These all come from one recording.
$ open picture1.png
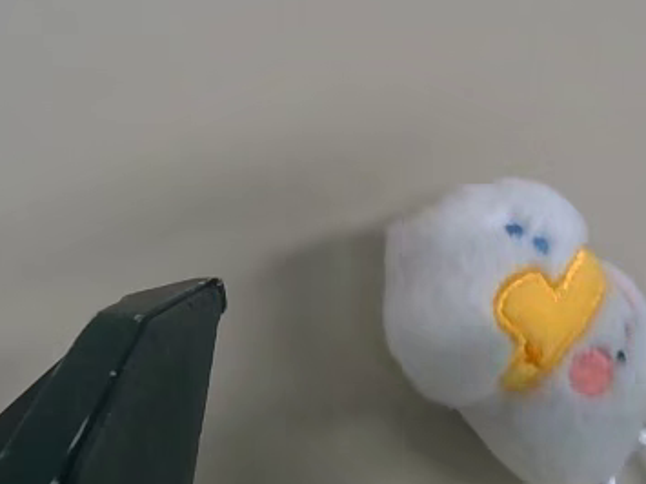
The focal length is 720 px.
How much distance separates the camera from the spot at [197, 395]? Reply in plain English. Roughly 9.6 cm from the viewpoint.
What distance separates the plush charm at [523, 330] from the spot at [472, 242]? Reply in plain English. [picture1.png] Roughly 2.0 cm in a straight line.
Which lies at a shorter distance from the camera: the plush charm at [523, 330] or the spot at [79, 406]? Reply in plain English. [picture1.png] It's the spot at [79, 406].
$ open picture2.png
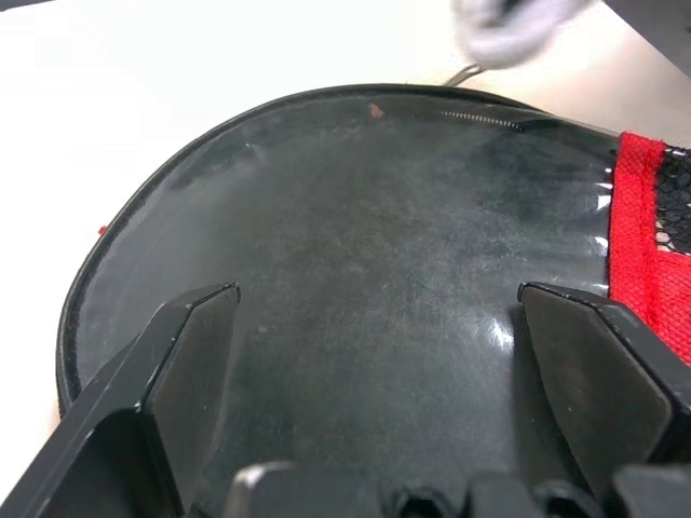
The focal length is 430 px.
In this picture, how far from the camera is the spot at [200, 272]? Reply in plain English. 12.4 cm.
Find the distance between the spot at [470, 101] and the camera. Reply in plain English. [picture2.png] About 15.5 cm.
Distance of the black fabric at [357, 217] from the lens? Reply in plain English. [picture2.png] Close to 13.4 cm.
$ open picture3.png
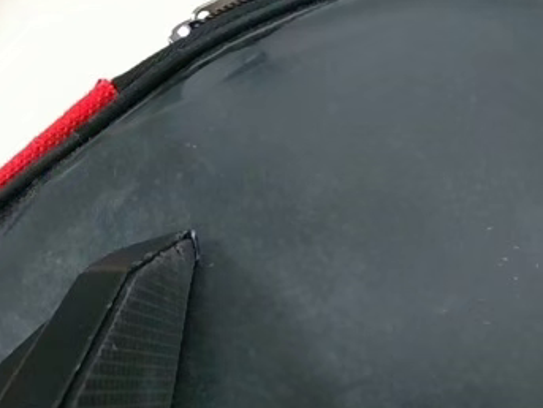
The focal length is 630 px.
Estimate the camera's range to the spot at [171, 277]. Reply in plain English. 9.3 cm.
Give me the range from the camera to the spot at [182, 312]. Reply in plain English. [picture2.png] It's roughly 7.6 cm from the lens.
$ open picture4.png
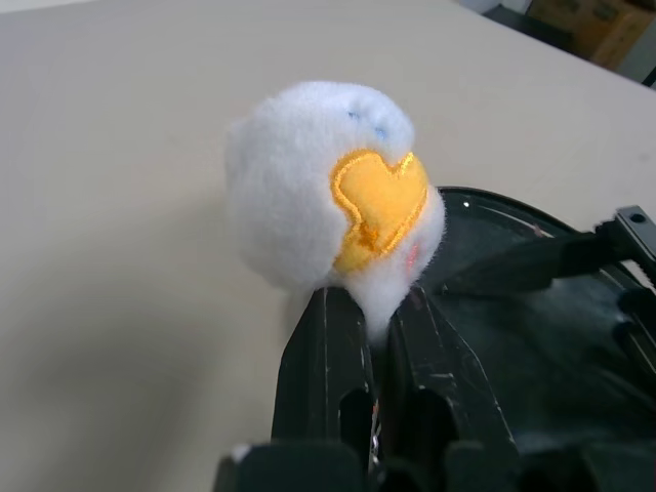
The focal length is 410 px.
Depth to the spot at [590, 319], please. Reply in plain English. Approximately 19.9 cm.
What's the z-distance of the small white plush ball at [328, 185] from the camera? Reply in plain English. About 7.3 cm from the camera.
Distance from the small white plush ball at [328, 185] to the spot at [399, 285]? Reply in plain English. Around 2.3 cm, point to point.
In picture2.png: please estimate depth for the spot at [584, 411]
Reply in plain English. 7.6 cm.
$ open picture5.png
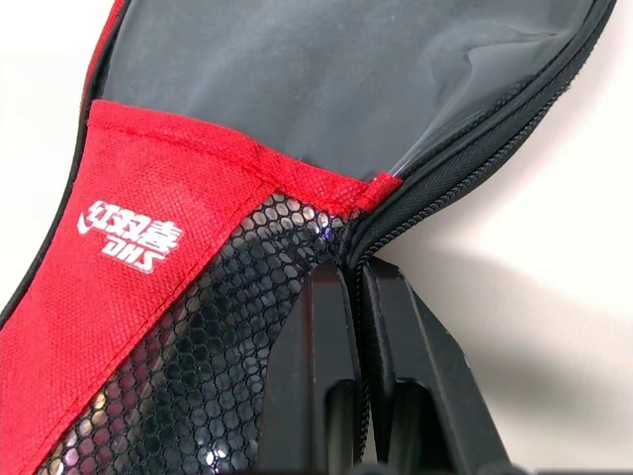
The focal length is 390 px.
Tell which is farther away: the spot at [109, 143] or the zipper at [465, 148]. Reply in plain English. The spot at [109, 143] is more distant.
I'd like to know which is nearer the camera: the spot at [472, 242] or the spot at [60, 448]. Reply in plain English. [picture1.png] The spot at [60, 448] is the nearer one.
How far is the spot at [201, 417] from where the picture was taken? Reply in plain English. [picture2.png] The spot at [201, 417] sits about 7.5 cm away.
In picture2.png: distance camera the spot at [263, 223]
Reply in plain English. Approximately 13.5 cm.
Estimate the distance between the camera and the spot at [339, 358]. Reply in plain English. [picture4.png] Approximately 6.4 cm.
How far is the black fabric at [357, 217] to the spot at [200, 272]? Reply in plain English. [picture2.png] About 5.0 cm.
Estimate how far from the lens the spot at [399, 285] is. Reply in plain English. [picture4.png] Roughly 7.7 cm.
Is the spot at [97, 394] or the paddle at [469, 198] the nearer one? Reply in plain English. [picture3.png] Looks like the spot at [97, 394].
